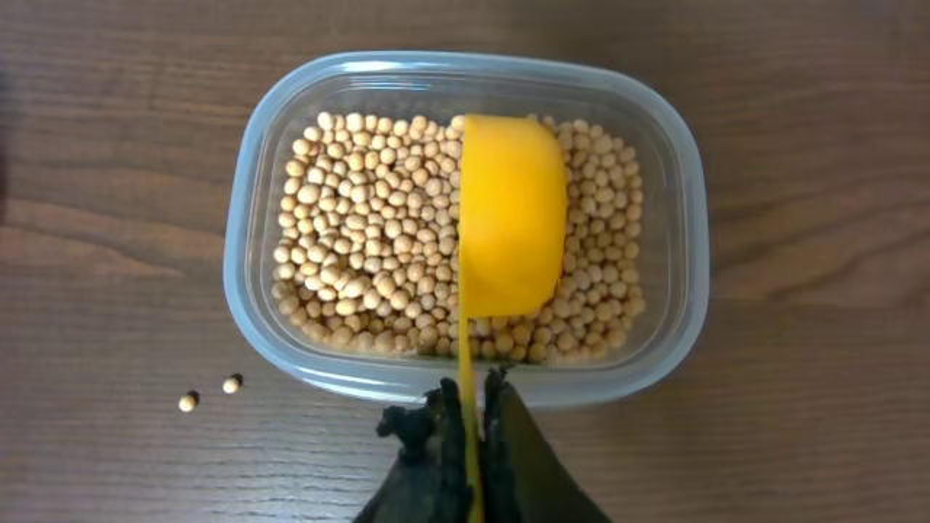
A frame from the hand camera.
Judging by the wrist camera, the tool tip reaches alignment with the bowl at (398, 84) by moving up.
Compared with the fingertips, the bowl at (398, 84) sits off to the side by 2.3 cm left.
